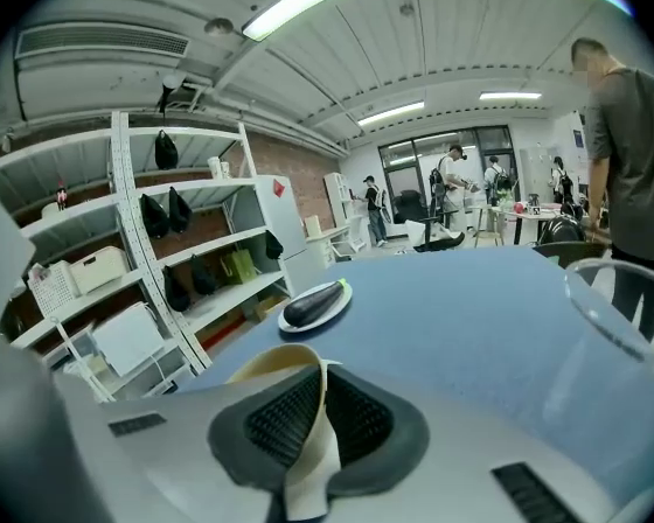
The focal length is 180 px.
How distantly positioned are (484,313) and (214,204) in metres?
2.065

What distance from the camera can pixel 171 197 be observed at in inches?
30.44

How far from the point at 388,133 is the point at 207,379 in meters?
5.364

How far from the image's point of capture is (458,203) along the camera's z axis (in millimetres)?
1943

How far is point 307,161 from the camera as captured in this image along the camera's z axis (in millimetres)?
3272

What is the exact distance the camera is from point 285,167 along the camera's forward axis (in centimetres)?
270.1

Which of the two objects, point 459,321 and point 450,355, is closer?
point 450,355

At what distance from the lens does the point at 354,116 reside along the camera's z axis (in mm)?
2929

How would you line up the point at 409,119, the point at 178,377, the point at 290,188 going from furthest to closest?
the point at 409,119 → the point at 290,188 → the point at 178,377

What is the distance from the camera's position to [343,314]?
0.289 meters

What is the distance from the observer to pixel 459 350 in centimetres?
15.1

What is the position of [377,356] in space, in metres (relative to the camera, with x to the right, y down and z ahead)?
(0.059, 0.110, 0.182)

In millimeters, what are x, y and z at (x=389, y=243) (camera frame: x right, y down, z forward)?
(1484, -442, 4053)

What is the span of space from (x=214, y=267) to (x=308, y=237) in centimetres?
154.6

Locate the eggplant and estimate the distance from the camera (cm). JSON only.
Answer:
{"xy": [318, 301], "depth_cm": 27.7}

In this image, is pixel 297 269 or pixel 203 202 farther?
pixel 297 269

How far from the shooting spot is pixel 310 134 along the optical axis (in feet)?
9.000

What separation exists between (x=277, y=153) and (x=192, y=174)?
1.518 m
